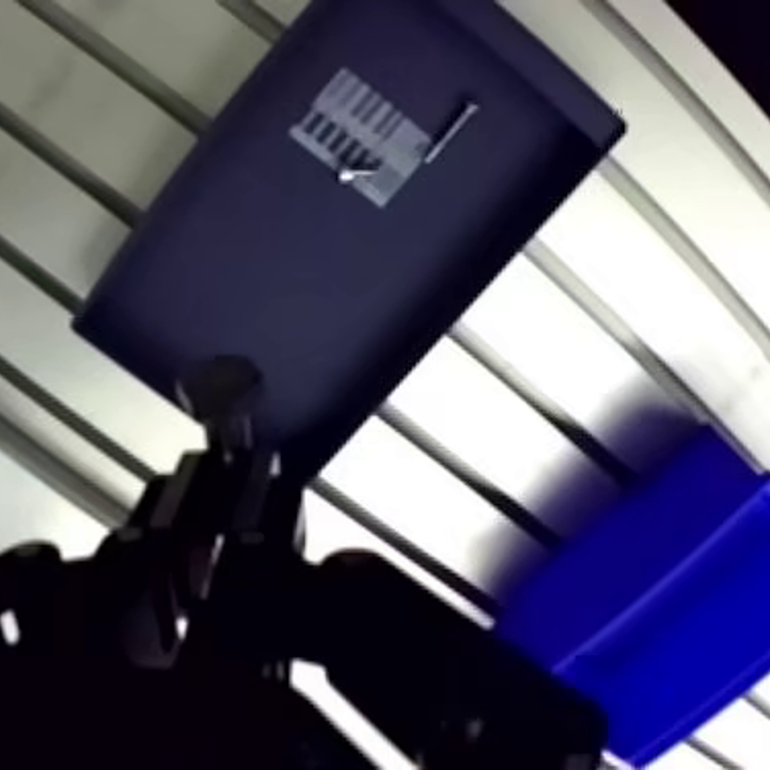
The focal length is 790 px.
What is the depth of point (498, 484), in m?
0.38
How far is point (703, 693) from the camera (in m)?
0.36
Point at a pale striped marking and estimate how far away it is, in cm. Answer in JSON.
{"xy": [357, 127], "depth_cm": 30.6}
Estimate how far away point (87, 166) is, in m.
0.32
